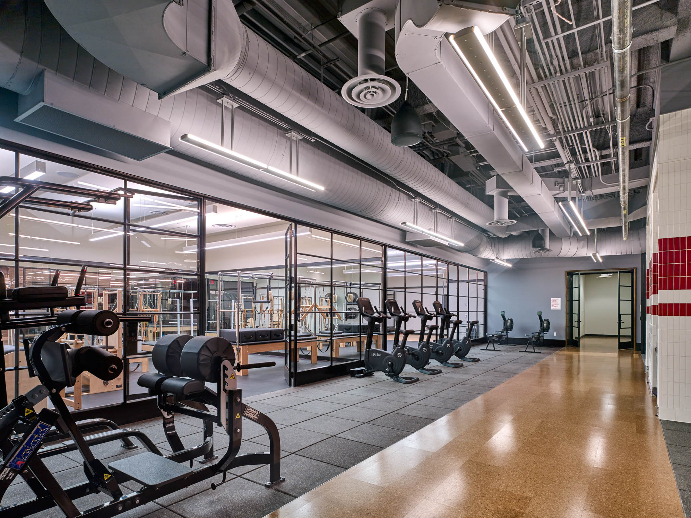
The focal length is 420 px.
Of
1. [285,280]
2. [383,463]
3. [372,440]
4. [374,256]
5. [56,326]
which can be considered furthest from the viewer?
[374,256]

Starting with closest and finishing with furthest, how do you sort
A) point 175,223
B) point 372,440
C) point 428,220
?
point 372,440 < point 175,223 < point 428,220

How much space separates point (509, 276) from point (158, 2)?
49.4 ft

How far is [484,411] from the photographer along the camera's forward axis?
207 inches

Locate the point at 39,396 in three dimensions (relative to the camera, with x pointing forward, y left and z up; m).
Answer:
(2.37, 1.73, -0.78)

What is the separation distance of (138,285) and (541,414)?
5.32 metres

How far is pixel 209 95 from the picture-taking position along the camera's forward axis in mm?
4333

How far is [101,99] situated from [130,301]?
8.28ft

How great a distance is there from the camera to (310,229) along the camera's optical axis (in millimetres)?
7715

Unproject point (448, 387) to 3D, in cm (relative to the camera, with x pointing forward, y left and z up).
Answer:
(686, -169, -210)

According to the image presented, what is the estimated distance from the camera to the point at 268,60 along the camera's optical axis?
142 inches

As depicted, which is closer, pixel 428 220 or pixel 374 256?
pixel 428 220

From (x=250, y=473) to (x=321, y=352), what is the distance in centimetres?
829

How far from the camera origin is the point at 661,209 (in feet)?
16.5

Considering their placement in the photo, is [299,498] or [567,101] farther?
[567,101]

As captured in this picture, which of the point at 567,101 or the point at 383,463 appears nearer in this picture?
the point at 383,463

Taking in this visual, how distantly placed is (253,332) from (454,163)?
5311 millimetres

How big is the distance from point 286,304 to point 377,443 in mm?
3679

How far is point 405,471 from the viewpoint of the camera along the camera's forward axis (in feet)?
10.9

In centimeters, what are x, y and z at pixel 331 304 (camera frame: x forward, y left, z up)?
(738, 24, -80)

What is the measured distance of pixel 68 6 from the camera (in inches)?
94.0

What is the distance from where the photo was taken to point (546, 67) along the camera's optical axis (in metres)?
4.67

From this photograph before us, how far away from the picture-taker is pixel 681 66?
4834 mm
